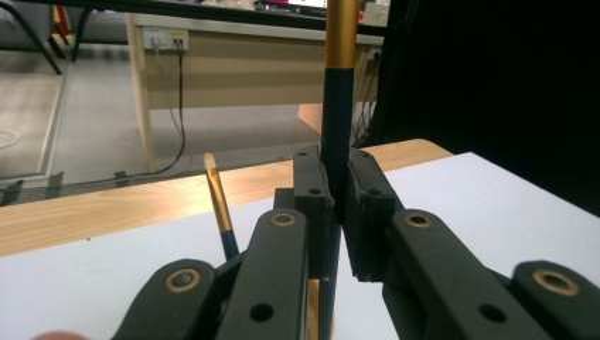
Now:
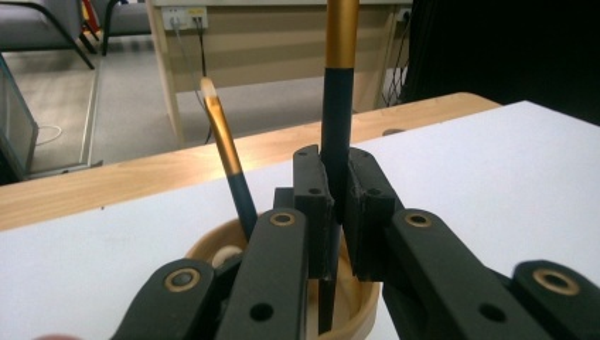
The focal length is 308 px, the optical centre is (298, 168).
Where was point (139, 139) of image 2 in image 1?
[105, 152]
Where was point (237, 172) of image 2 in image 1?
[229, 228]
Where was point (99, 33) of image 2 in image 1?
[70, 37]
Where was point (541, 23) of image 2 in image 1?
[489, 78]
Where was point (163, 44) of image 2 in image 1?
[141, 61]
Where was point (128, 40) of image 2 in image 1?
[100, 48]
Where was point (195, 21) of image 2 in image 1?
[176, 43]
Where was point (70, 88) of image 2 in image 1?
[32, 92]
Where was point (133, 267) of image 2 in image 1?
[120, 298]
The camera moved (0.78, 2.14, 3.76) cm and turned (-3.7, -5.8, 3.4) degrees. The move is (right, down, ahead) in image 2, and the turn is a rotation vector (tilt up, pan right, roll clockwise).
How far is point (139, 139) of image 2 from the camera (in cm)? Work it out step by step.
Match in image 1: (105, 152)
Lens distortion: small
Without the rotation = (105, 152) rotated by (3.7, 5.8, -3.4) degrees = (144, 143)
Parallax in x = 144 - 139 = 5 px, too small to triangulate
Estimated depth: about 169.7 cm
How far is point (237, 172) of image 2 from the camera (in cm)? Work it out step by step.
Match in image 1: (229, 228)
Lens distortion: small
Without the rotation = (229, 228) rotated by (3.7, 5.8, -3.4) degrees = (265, 210)
Parallax in y = 210 - 172 = 38 px
Pixels from centre = 210 - 168 = 42 px
Depth = (focal length * move down - pixels from centre * move ahead) / parallax = (308 * 2.14 - 42 * 3.76) / 38 = (659.12 - 157.92) / 38 = 501.2 / 38 = 13.2 cm
